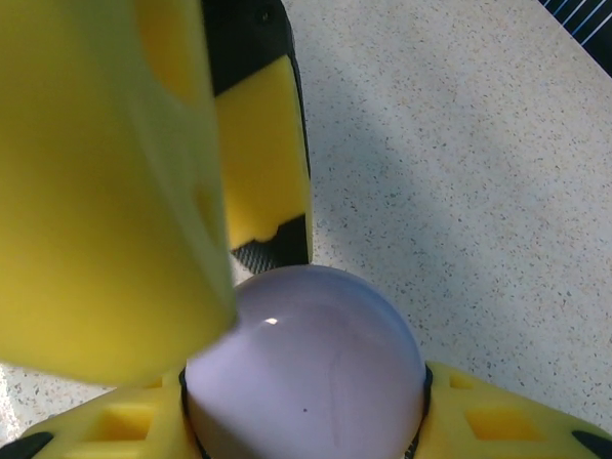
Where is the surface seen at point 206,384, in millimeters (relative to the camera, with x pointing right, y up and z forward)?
(-19, -29, 74)

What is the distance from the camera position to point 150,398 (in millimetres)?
73

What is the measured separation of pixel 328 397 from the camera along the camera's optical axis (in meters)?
0.07

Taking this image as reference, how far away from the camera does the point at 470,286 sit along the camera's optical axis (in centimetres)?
32.6

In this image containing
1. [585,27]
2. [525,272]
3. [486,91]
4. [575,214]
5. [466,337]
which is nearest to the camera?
[466,337]

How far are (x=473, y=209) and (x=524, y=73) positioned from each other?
8.16 inches

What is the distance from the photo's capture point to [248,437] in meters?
0.07

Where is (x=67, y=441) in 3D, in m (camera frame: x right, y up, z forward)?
(-0.036, -0.032, 0.059)

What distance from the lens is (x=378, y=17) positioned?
447mm

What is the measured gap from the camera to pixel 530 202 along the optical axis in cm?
37.5

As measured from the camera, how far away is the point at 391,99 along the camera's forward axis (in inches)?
15.65

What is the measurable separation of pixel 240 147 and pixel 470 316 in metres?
0.27

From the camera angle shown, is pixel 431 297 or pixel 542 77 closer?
pixel 431 297

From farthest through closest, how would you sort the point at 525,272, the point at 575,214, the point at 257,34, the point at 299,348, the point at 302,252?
the point at 575,214
the point at 525,272
the point at 302,252
the point at 257,34
the point at 299,348

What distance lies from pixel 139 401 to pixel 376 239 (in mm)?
272

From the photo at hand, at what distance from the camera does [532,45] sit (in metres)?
0.48

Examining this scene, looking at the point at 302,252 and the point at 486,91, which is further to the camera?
the point at 486,91

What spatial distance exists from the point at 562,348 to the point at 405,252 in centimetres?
14.6

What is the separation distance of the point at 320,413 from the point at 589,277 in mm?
374

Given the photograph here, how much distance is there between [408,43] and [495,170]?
170 mm

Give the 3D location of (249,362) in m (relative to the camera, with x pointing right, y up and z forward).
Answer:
(-0.010, -0.024, 0.072)

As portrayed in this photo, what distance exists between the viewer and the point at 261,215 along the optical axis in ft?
0.37

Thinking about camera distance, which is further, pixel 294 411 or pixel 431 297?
pixel 431 297
